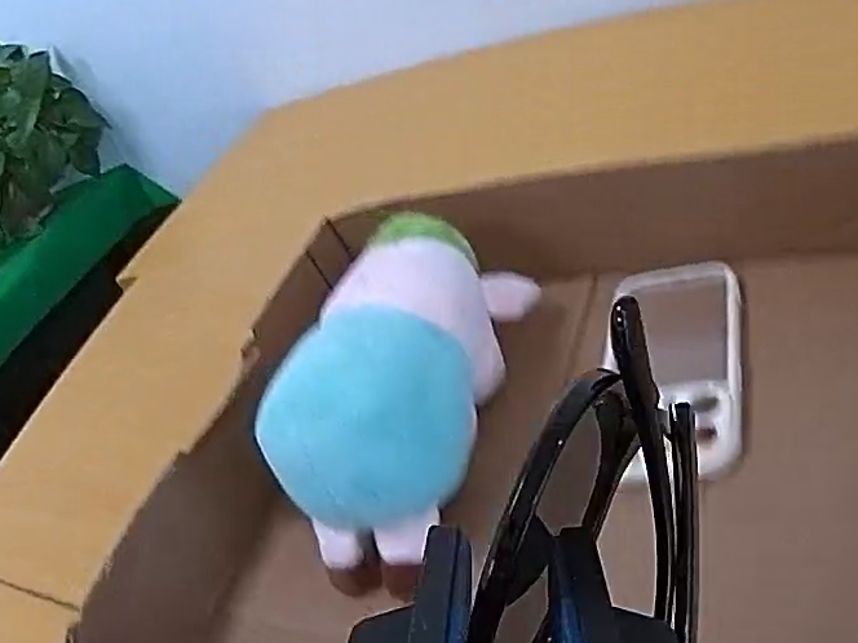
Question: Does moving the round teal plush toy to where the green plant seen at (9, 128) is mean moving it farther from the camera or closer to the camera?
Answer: farther

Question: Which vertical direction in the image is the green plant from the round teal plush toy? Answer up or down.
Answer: up

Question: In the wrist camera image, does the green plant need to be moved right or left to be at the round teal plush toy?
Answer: right

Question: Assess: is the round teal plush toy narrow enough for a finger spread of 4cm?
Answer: no

